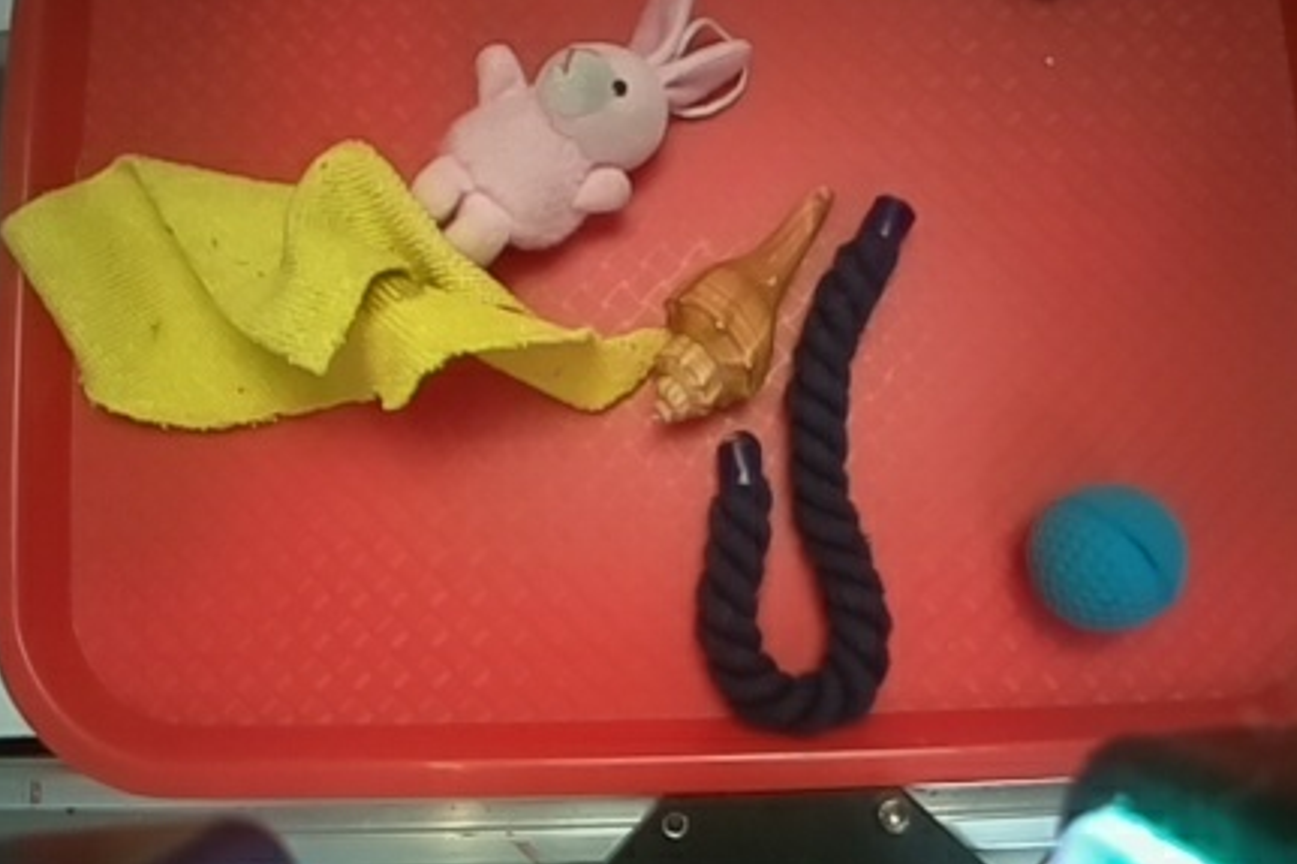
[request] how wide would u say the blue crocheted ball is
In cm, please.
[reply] 4.2
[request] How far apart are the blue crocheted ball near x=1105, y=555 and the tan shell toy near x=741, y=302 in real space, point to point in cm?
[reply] 12.2
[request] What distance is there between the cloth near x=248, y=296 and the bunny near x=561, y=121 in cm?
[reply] 10.2
